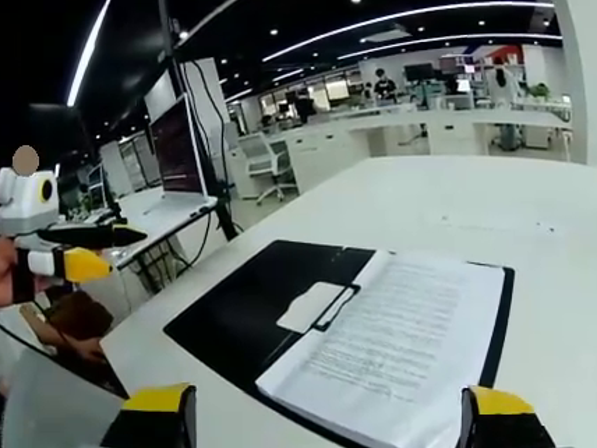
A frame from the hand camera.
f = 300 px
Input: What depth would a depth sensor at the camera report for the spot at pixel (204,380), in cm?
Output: 33 cm.
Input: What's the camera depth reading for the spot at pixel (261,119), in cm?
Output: 533 cm.
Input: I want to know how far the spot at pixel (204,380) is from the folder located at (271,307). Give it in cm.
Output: 15 cm.
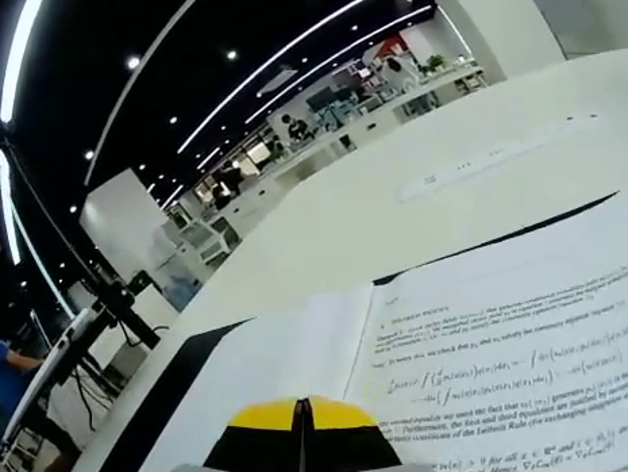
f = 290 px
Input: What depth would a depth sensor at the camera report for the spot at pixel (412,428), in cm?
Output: 8 cm.
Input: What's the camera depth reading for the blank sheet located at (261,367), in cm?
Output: 19 cm.
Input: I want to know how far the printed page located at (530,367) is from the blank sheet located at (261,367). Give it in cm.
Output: 17 cm.
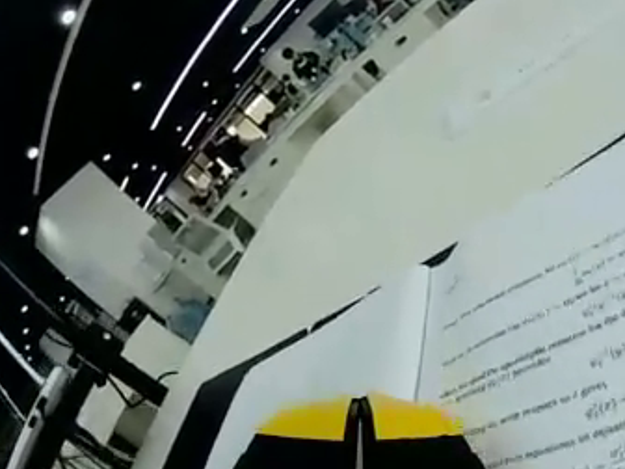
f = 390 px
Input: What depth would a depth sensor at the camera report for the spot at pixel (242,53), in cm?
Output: 553 cm.
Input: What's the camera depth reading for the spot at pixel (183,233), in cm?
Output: 325 cm.
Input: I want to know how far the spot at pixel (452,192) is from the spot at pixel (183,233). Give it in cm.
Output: 324 cm.
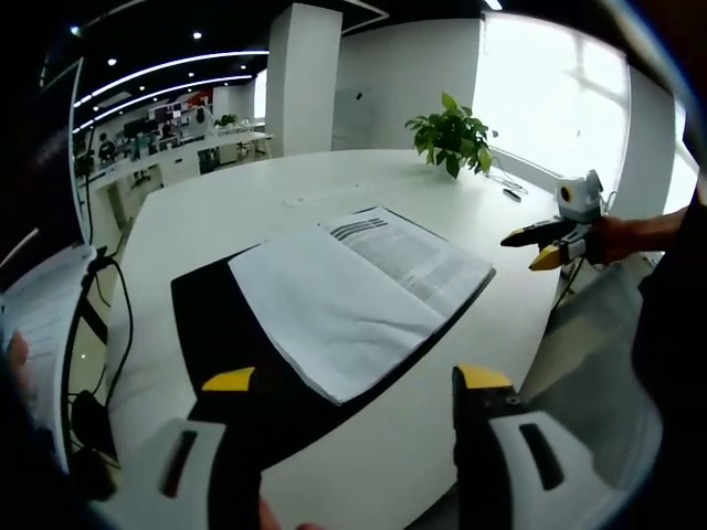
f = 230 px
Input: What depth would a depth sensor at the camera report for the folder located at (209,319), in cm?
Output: 26 cm.
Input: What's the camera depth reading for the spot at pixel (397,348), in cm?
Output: 25 cm.
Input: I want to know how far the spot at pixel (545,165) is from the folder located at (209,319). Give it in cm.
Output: 275 cm.
